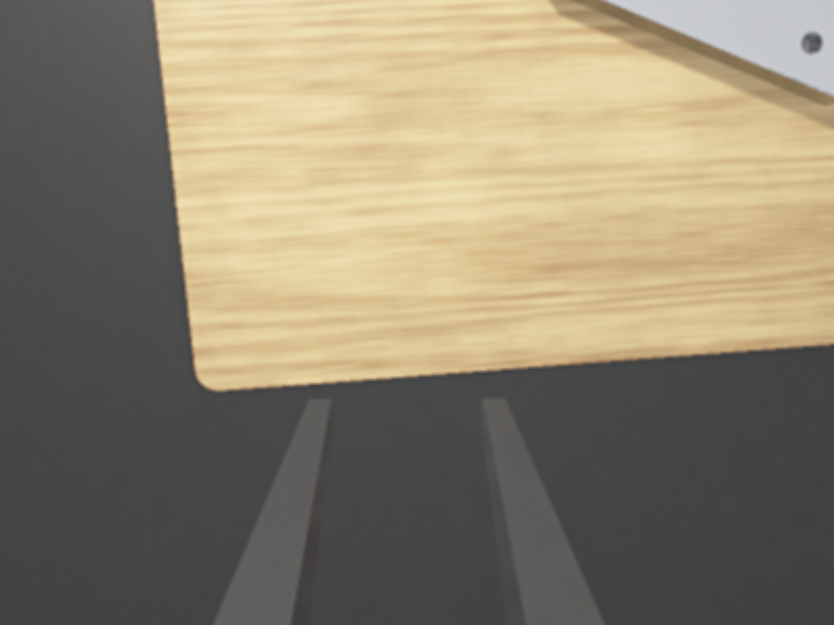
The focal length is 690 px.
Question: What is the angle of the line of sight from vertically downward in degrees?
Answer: 12 degrees

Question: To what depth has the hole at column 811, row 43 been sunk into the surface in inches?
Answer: 0.4 inches

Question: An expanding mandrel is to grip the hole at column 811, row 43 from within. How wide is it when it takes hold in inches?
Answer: 0.4 inches

